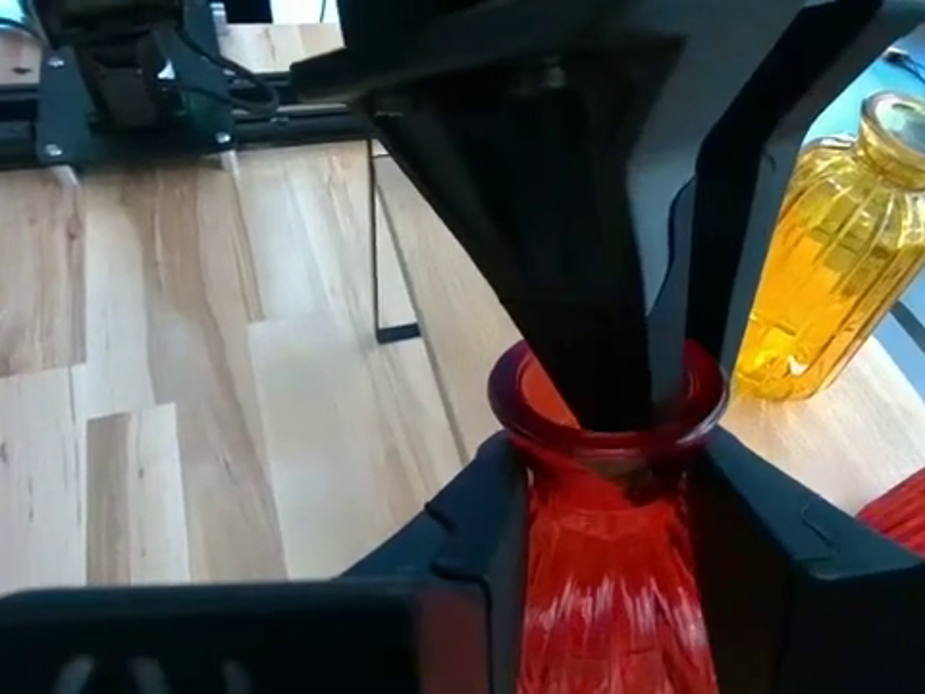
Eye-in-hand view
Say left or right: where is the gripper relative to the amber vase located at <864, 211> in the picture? left
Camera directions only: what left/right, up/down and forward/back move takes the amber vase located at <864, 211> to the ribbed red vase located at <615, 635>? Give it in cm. left: 8.6, down: 8.9 and back: 8.8
